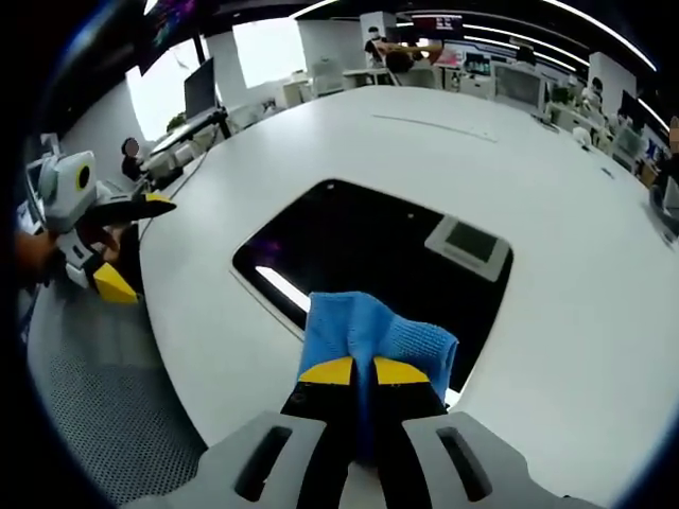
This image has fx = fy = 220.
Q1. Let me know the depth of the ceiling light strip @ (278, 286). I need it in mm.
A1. 172 mm

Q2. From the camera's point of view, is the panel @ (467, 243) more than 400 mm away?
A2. no

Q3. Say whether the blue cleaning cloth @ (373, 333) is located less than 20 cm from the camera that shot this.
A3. yes

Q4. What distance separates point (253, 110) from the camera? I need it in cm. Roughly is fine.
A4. 373 cm

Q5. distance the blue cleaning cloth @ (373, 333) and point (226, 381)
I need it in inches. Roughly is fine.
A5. 5 in

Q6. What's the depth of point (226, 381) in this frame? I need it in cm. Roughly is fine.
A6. 13 cm

